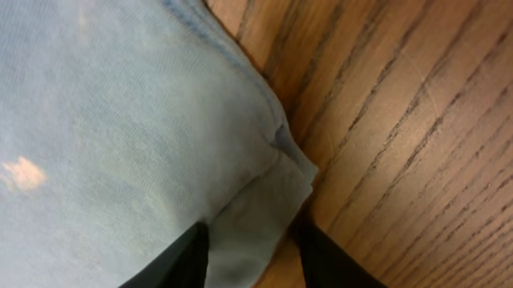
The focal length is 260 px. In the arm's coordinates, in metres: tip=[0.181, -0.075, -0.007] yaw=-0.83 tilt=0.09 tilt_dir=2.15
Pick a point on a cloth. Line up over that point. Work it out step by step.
Cloth: pixel (148, 148)
Where the gripper would land: (253, 236)
Error right in the picture: about -0.037 m
Error up in the picture: about 0.032 m
Picture right, in the arm's axes = (cos(yaw), sin(yaw)) = (cos(-0.83), sin(-0.83)) = (0.675, -0.738)
Picture up, in the arm's axes = (-sin(yaw), cos(yaw)) = (0.738, 0.675)
Move = error right * picture right + error up * picture up = -0.037 * (0.675, -0.738) + 0.032 * (0.738, 0.675) = (-0.001, 0.049) m
Target = tip + move = (0.181, -0.075) + (-0.001, 0.049) = (0.180, -0.026) m
Distance to move = sqrt((-0.001)^2 + 0.049^2) = 0.049 m
Lined up already (within 0.02 m)? 0.049 >= 0.02, so no
